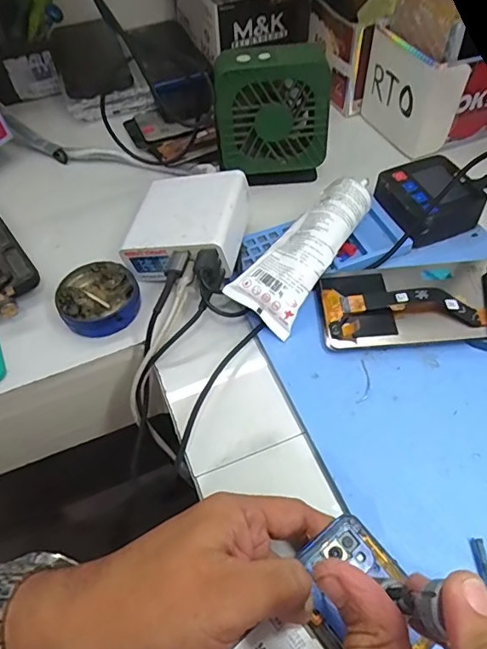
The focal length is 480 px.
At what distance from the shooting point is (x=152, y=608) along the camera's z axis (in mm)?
198

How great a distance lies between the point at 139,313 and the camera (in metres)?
0.379

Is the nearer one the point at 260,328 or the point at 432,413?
the point at 432,413

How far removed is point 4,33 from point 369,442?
546mm

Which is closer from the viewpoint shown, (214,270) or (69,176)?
(214,270)

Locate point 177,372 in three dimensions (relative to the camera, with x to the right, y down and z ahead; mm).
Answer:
(-48, 35, 349)

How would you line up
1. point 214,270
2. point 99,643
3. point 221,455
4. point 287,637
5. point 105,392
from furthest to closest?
point 105,392, point 214,270, point 221,455, point 287,637, point 99,643

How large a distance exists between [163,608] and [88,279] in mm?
262

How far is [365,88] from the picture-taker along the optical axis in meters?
0.507

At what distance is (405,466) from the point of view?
297 mm

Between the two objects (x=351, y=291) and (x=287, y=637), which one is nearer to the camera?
(x=287, y=637)

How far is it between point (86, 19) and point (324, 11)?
1.039ft

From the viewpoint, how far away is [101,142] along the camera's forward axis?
530 mm

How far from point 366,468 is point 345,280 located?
0.478 ft

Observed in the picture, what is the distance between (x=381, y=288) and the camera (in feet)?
1.194

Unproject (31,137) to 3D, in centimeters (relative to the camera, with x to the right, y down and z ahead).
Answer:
(-21.8, -19.2, 49.3)

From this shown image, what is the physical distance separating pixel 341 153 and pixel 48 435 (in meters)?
0.420

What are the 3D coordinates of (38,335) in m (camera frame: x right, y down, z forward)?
(-0.158, 0.008, 0.369)

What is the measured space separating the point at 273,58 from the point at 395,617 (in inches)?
15.42

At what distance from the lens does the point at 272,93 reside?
400 mm

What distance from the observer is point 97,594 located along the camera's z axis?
0.206 m

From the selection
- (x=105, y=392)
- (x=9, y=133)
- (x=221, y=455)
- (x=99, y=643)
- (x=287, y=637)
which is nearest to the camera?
(x=99, y=643)

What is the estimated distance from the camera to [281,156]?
442 mm
